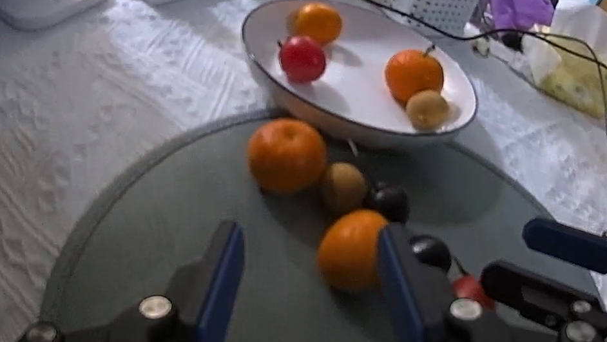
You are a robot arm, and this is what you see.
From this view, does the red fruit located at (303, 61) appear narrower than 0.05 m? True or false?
true
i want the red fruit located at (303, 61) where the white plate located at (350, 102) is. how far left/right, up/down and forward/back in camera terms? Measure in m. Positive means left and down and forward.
[-0.032, 0.023, 0.025]
